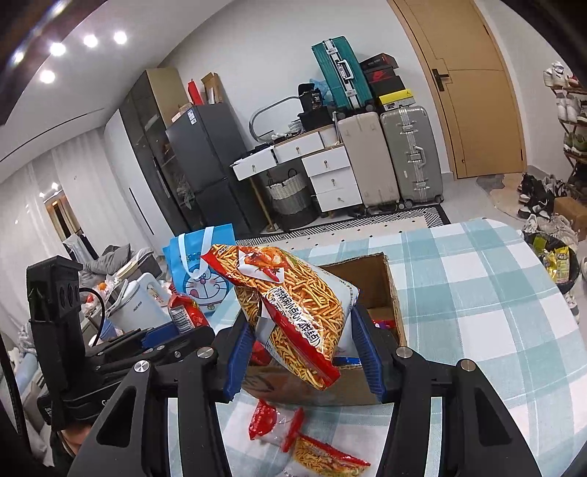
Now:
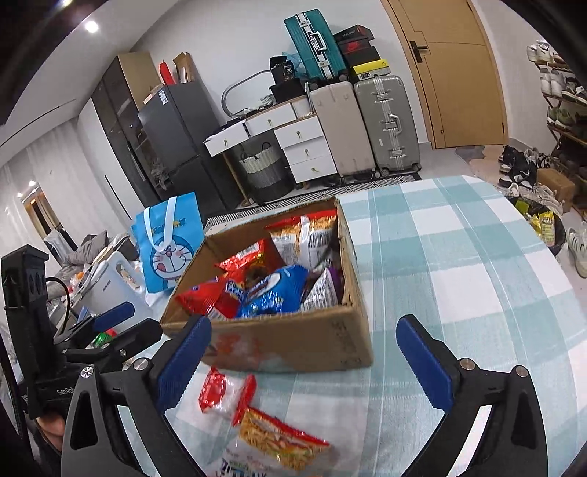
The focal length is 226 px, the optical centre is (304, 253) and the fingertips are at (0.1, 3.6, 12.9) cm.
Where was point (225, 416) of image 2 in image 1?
[274, 442]
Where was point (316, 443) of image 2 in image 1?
[360, 464]
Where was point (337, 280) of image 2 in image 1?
[391, 331]
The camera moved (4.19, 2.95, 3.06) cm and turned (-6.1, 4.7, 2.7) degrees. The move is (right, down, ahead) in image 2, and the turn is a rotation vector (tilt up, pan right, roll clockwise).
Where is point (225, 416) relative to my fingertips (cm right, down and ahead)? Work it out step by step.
In image 1: (274, 442)
Lens distortion: too large to triangulate
Estimated depth ≈ 17.9 cm
Right of the camera ≈ -8.2 cm
Down from the camera ≈ 16.9 cm
From the fingertips = (right, down, depth) - fingertips = (-8.2, 16.9, 17.9) - (0.1, 3.6, 12.9) = (-8.3, 13.3, 5.0) cm
Is that point where the fingertips would close? no
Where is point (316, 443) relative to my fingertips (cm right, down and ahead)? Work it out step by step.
In image 1: (360, 464)
Lens distortion: too large to triangulate
Estimated depth ≈ 13.6 cm
Right of the camera ≈ 1.0 cm
Down from the camera ≈ 15.7 cm
From the fingertips = (right, down, depth) - fingertips = (1.0, 15.7, 13.6) - (0.1, 3.6, 12.9) = (0.9, 12.1, 0.7) cm
Is that point where the fingertips would close? no
